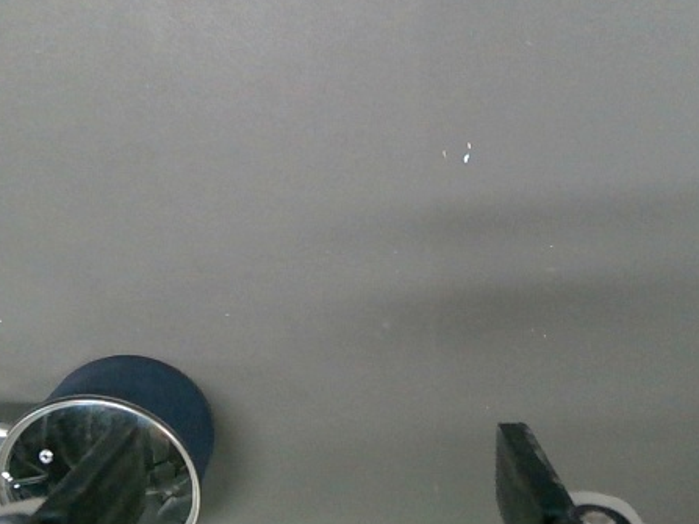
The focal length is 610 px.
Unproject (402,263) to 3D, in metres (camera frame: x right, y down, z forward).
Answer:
(0.047, 0.001, 0.540)

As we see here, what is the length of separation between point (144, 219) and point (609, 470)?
506mm

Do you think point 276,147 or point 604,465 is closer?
point 276,147

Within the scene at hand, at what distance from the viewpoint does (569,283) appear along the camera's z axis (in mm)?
544

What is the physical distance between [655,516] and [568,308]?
0.255 meters

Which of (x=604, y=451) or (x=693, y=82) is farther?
(x=604, y=451)

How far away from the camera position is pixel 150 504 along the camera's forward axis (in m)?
0.540

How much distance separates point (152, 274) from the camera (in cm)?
54.5

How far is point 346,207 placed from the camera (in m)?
0.525

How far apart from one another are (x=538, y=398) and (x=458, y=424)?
0.080 metres

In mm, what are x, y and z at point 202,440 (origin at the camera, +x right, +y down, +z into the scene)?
(-134, 163, 563)

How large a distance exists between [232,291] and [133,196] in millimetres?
119

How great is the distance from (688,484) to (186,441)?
0.492 m

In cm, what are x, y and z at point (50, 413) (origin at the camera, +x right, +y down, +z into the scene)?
(-24.4, 12.4, 50.2)

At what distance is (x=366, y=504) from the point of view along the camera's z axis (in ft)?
2.030

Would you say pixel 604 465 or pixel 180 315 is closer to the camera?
pixel 180 315

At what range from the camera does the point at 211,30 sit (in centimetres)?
48.1

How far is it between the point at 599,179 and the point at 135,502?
0.471 m

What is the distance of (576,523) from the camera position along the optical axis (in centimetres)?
10.7

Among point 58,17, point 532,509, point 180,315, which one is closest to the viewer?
point 532,509

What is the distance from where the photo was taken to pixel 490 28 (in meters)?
0.478

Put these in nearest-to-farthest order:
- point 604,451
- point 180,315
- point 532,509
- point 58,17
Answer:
point 532,509 < point 58,17 < point 180,315 < point 604,451

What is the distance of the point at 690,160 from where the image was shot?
0.508 m
